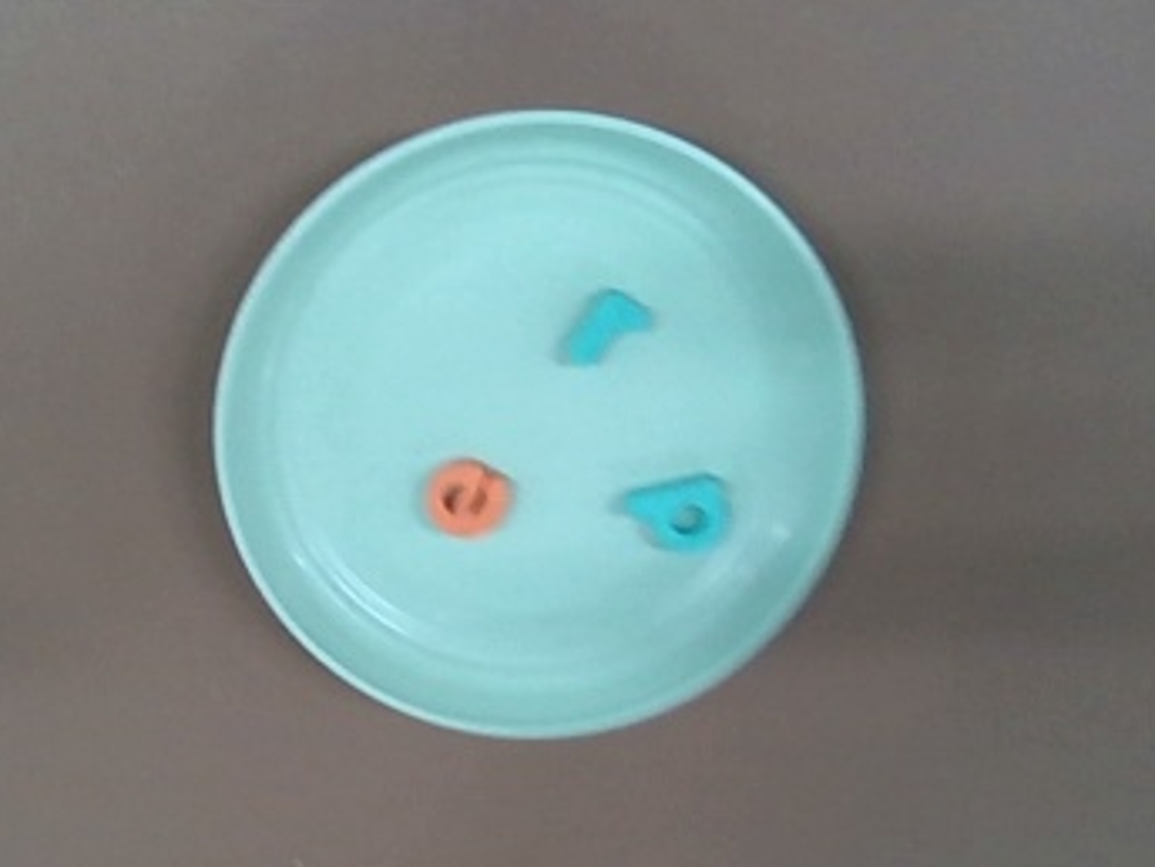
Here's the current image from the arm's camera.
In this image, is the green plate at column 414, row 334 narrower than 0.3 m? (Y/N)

Y

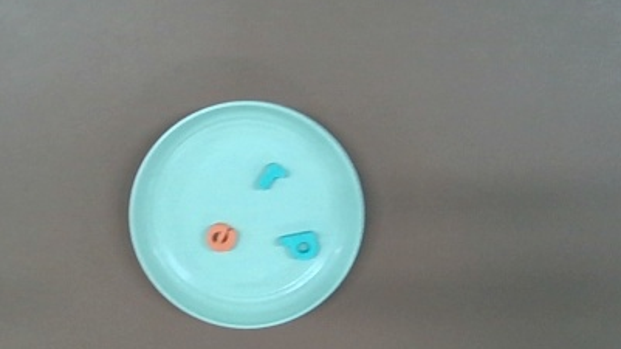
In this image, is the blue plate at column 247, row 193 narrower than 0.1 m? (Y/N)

N

